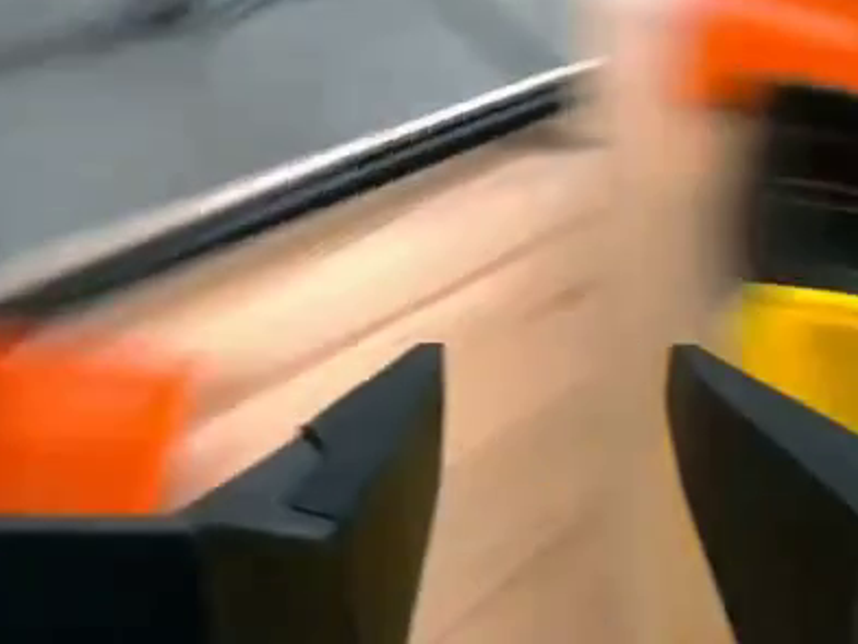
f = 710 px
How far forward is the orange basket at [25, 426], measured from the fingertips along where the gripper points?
~19.8cm
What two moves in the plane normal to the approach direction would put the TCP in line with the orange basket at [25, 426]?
24.6cm left, 14.1cm down
